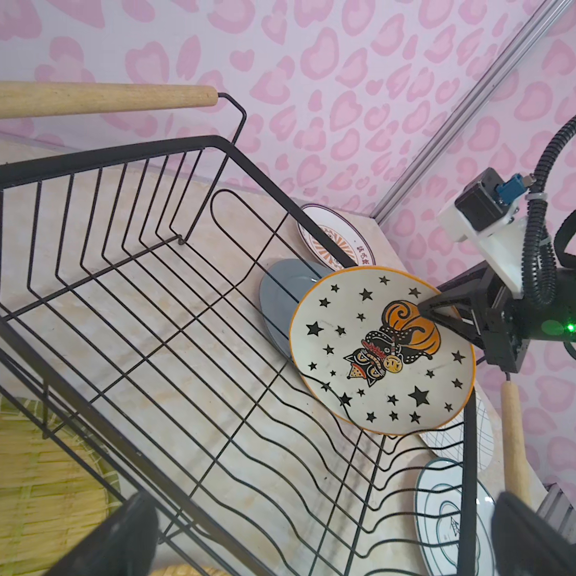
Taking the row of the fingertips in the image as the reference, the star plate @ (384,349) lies above it.
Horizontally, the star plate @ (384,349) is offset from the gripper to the right.
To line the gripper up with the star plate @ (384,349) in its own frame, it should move 7.9 centimeters to the right and 13.2 centimeters down.
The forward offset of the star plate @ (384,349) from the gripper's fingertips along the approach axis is 28.6 centimeters.
